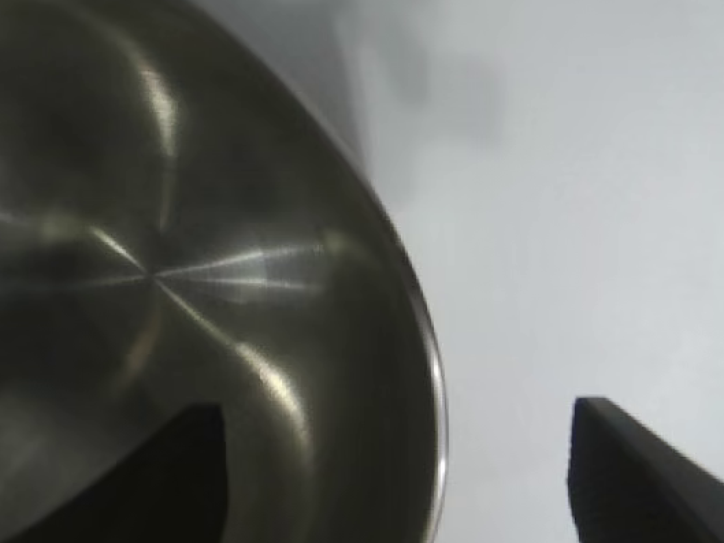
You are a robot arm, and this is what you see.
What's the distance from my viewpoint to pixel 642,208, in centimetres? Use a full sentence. The camera is separated from pixel 642,208 by 21.6 centimetres.
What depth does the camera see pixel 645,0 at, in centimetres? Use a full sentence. From where the picture was taken, pixel 645,0 is about 19.9 centimetres away.
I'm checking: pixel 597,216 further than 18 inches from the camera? no
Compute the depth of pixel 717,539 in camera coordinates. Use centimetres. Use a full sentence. Relative to the camera, pixel 717,539 sits at a depth of 7.5 centimetres.
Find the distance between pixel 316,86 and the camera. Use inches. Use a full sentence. The z-distance from the camera to pixel 316,86 is 8.5 inches.
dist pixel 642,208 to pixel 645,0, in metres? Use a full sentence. Going straight from pixel 642,208 to pixel 645,0 covers 0.060 metres.
